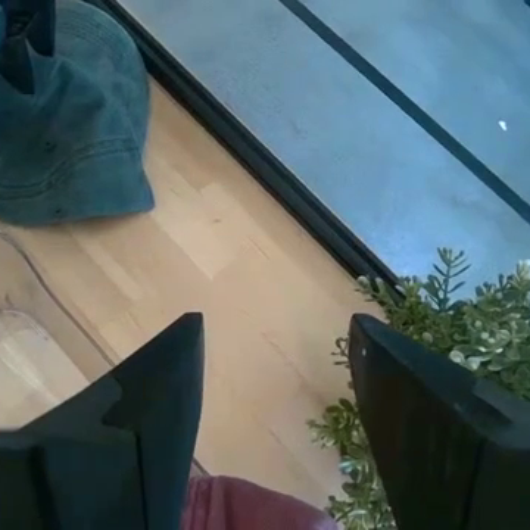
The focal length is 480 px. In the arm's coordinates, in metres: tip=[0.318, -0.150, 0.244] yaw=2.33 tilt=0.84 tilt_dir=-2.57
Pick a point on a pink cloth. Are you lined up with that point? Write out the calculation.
Pink cloth: pixel (231, 505)
Where the gripper would land if it went straight down: (176, 454)
Offset right in the image ≈ 0.007 m
Offset up in the image ≈ -0.032 m
Image right, in the arm's axes = (cos(yaw), sin(yaw)) = (cos(2.33), sin(2.33)) = (-0.688, 0.725)
Image up, in the arm's axes = (-sin(yaw), cos(yaw)) = (-0.725, -0.688)
Move = offset right * image right + offset up * image up = 0.007 * (-0.688, 0.725) + (-0.032) * (-0.725, -0.688) = (0.018, 0.027) m
New position = tip + move = (0.318, -0.150) + (0.018, 0.027) = (0.336, -0.123) m
Distance to move = sqrt(0.018^2 + 0.027^2) = 0.032 m
Lined up (within 0.02 m)? 0.032 >= 0.02, so no
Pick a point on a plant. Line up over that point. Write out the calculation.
Plant: pixel (523, 333)
Where the gripper would land if it went straight down: (176, 454)
Offset right in the image ≈ 0.126 m
Offset up in the image ≈ 0.033 m
Image right, in the arm's axes = (cos(yaw), sin(yaw)) = (cos(2.33), sin(2.33)) = (-0.688, 0.725)
Image up, in the arm's axes = (-sin(yaw), cos(yaw)) = (-0.725, -0.688)
Move = offset right * image right + offset up * image up = 0.126 * (-0.688, 0.725) + 0.033 * (-0.725, -0.688) = (-0.111, 0.069) m
New position = tip + move = (0.318, -0.150) + (-0.111, 0.069) = (0.207, -0.081) m
Distance to move = sqrt((-0.111)^2 + 0.069^2) = 0.131 m
Already lined up (within 0.02 m)? 0.131 >= 0.02, so no
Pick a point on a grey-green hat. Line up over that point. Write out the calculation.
Grey-green hat: pixel (36, 153)
Where the gripper would land if it went straight down: (176, 454)
Offset right in the image ≈ -0.124 m
Offset up in the image ≈ 0.212 m
Image right, in the arm's axes = (cos(yaw), sin(yaw)) = (cos(2.33), sin(2.33)) = (-0.688, 0.725)
Image up, in the arm's axes = (-sin(yaw), cos(yaw)) = (-0.725, -0.688)
Move = offset right * image right + offset up * image up = -0.124 * (-0.688, 0.725) + 0.212 * (-0.725, -0.688) = (-0.068, -0.236) m
New position = tip + move = (0.318, -0.150) + (-0.068, -0.236) = (0.250, -0.386) m
Distance to move = sqrt((-0.068)^2 + (-0.236)^2) = 0.246 m
Already lined up (within 0.02 m)? 0.246 >= 0.02, so no
